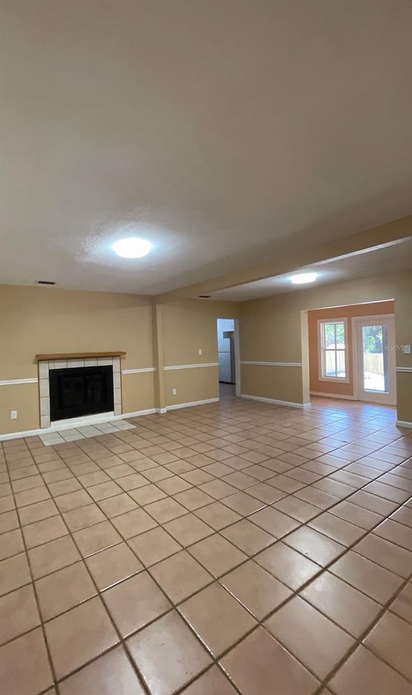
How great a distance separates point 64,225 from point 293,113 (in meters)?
1.79

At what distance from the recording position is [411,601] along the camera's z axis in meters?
1.62

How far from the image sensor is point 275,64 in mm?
1073

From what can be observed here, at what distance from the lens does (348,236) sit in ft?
9.25

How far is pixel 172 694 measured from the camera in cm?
123

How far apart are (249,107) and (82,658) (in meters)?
2.44

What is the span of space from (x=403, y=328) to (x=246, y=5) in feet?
15.2

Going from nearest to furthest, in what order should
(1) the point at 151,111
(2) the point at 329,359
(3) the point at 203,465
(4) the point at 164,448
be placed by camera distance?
1. (1) the point at 151,111
2. (3) the point at 203,465
3. (4) the point at 164,448
4. (2) the point at 329,359

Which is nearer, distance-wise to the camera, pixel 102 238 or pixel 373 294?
pixel 102 238

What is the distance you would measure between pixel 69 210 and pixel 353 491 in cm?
317

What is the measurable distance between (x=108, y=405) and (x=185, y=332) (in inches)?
84.1

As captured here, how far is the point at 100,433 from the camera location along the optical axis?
483cm

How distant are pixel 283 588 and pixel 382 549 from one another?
751 mm

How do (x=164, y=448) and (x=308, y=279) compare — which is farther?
(x=308, y=279)

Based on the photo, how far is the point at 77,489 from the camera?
117 inches

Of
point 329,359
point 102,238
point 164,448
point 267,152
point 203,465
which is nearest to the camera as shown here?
point 267,152

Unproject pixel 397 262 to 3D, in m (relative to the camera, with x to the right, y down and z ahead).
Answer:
(2.41, -1.07, 3.96)

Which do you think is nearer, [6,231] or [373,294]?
[6,231]

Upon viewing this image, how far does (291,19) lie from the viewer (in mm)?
918

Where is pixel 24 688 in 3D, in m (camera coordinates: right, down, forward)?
(-0.73, 1.38, 1.27)

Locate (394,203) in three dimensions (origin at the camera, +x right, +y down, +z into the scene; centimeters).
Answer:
(130, -99, 217)

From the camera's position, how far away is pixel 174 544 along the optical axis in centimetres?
211

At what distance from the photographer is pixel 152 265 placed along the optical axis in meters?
3.62
